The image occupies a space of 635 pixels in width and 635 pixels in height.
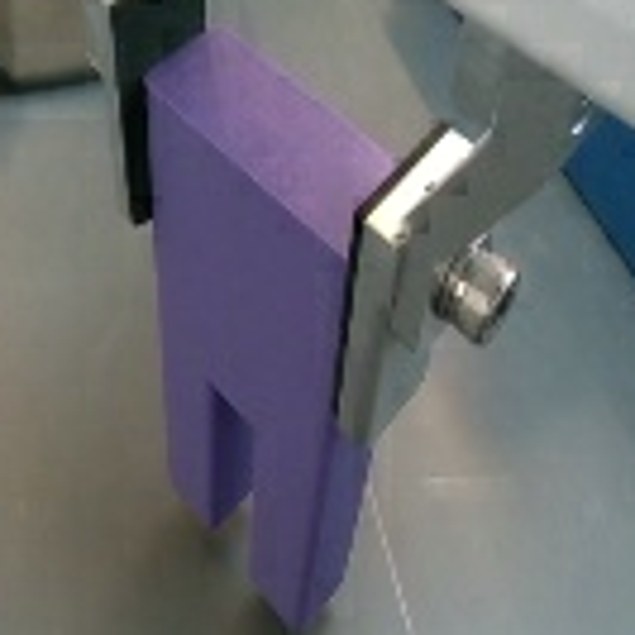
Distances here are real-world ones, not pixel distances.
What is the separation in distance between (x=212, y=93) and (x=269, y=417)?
0.050 metres

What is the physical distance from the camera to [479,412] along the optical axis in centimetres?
25.2

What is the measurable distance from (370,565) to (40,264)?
14.6 centimetres

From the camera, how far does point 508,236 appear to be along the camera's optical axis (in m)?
0.299

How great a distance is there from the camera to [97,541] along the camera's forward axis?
212 millimetres

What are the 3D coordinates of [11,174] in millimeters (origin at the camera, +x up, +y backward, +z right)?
(44, -294, -123)

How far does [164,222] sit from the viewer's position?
0.505 ft

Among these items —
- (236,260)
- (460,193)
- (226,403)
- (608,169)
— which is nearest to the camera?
(460,193)

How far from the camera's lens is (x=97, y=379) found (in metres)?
0.244

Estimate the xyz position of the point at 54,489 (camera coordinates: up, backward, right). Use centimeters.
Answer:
(-4.0, -22.0, -8.1)

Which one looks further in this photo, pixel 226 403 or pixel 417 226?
pixel 226 403

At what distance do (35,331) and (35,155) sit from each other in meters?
0.075

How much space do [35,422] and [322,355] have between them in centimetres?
13.7

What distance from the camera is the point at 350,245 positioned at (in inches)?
4.53

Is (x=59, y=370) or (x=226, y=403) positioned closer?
(x=226, y=403)

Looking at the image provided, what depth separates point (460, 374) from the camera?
26.0 centimetres

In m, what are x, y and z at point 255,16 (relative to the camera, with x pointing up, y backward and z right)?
(0.107, -0.366, -0.030)

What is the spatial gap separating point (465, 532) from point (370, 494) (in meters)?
0.030

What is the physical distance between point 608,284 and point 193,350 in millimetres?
182

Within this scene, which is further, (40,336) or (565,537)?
(40,336)

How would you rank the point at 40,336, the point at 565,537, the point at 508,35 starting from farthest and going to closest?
the point at 40,336 > the point at 565,537 > the point at 508,35

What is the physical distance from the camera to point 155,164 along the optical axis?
0.149 m

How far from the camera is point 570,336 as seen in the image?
0.274 metres
